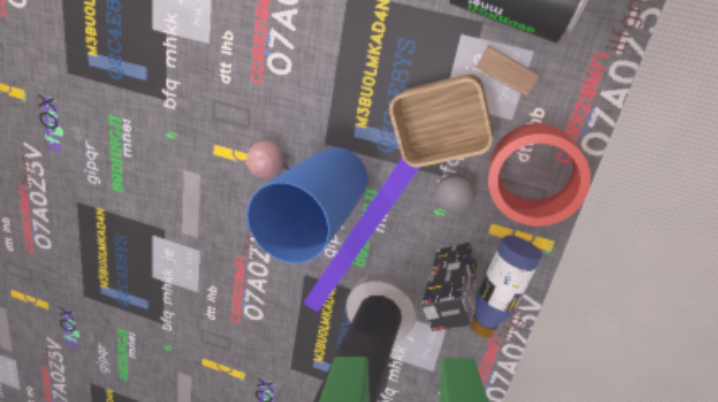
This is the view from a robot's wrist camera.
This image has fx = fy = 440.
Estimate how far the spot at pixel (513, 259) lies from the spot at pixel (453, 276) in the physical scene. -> Approximately 7 cm
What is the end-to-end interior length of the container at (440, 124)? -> Approximately 9 cm
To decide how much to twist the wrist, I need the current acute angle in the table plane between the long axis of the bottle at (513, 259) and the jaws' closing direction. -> Approximately 72°
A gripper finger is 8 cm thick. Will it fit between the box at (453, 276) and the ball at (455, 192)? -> Nope
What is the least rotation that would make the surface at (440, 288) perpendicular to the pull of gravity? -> Approximately 90°
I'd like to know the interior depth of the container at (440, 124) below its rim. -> Approximately 4 cm
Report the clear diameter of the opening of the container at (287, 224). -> Approximately 8 cm
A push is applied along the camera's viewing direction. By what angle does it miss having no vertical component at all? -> Approximately 62°
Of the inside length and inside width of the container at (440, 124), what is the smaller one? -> Approximately 7 cm
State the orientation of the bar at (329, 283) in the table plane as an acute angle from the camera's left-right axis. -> Approximately 59°
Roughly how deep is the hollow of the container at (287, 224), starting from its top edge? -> Approximately 13 cm
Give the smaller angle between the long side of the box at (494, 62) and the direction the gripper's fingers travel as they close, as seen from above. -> Approximately 28°
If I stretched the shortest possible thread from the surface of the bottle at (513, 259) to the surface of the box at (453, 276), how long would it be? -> Approximately 1 cm
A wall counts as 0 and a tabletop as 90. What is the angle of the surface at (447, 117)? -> Approximately 90°
